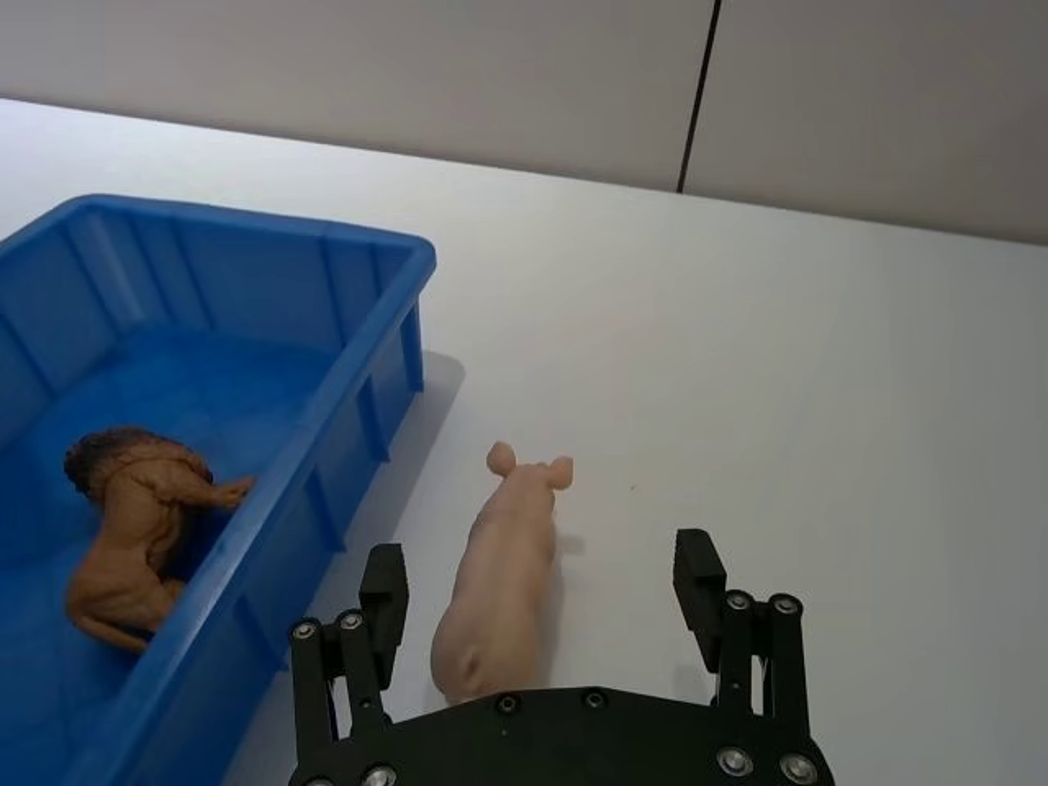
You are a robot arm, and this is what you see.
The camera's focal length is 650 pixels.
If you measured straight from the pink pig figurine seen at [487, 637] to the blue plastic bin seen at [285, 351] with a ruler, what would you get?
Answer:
0.210m
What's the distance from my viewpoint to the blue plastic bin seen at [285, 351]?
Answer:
0.328m
